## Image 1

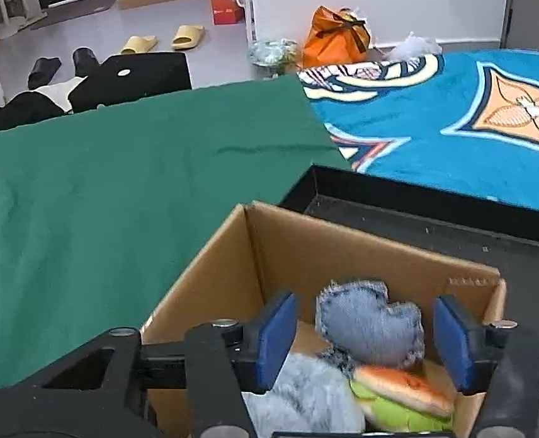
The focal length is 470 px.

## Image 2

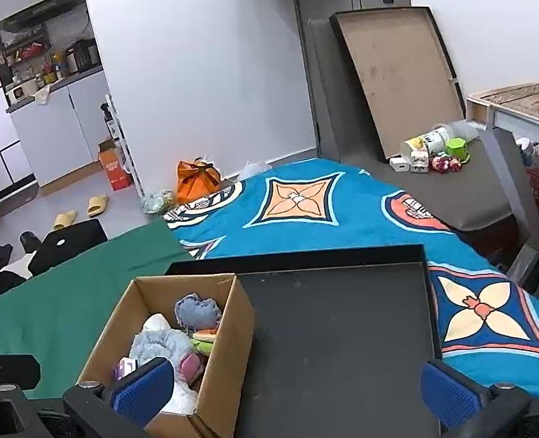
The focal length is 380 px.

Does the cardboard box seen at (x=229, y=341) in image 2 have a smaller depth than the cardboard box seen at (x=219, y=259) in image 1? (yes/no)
No
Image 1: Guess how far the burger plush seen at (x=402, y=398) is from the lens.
8.5 inches
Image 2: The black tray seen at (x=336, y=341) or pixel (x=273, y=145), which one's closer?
The black tray seen at (x=336, y=341)
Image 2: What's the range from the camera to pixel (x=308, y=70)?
71.5 inches
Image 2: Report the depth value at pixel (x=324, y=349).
17.6 inches
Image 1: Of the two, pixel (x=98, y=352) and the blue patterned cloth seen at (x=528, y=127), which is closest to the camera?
Pixel (x=98, y=352)
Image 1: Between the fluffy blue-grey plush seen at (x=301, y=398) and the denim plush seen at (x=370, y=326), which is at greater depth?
The denim plush
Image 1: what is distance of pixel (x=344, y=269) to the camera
10.2 inches
